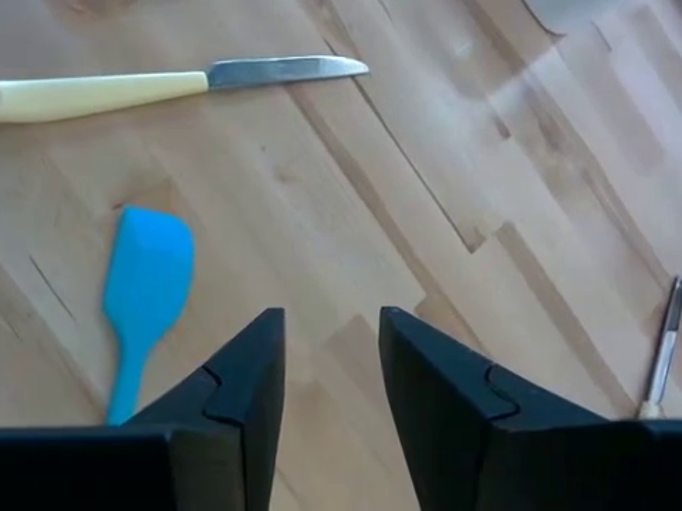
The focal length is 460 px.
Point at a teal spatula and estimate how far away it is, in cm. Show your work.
Position in the image: (149, 274)
Endpoints: (106, 312), (171, 325)
Apparent span = sqrt((171 - 106)^2 + (325 - 312)^2) = 66 px
Actual span ≈ 3.1 cm
Depth = focal length * actual span / apparent span = 460 * 3.1 / 66 = 21.6 cm
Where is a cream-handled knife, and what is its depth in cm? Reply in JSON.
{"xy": [58, 98], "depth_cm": 22.3}
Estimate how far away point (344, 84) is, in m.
0.289
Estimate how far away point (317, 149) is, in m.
0.276
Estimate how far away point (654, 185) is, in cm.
36.9
